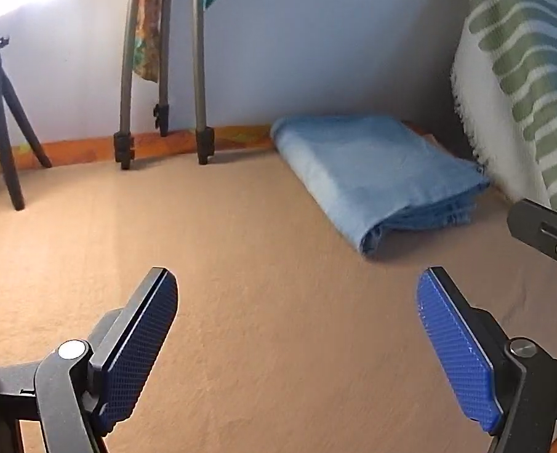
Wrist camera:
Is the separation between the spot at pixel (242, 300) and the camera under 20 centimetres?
no
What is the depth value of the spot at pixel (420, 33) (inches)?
25.1 inches
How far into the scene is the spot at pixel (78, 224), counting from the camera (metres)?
0.406 metres
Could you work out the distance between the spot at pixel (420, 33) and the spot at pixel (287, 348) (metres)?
0.636 metres
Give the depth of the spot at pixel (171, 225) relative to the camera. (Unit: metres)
0.428 metres
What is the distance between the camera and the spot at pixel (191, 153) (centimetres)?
54.3 centimetres
